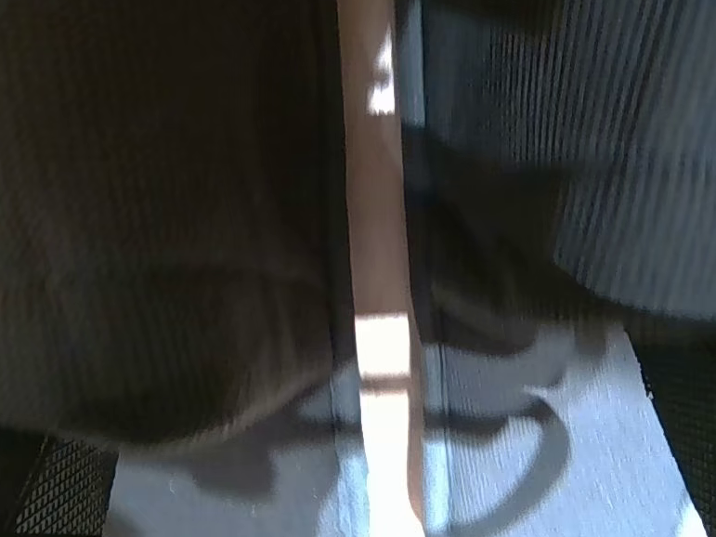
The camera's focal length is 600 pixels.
> What is the depth value of the spot at (545, 438), in cm? Spell it out.
Sixteen centimetres.
> What is the depth value of the spot at (343, 428), in cm? Spell it out.
Fifteen centimetres.
> What is the depth value of the spot at (362, 294), in cm? Spell it out.
Fifteen centimetres.
> What is the depth value of the spot at (356, 181), in cm? Spell it out.
Thirteen centimetres.
> What is the depth value of the spot at (301, 473), in cm? Spell it out.
Fifteen centimetres.
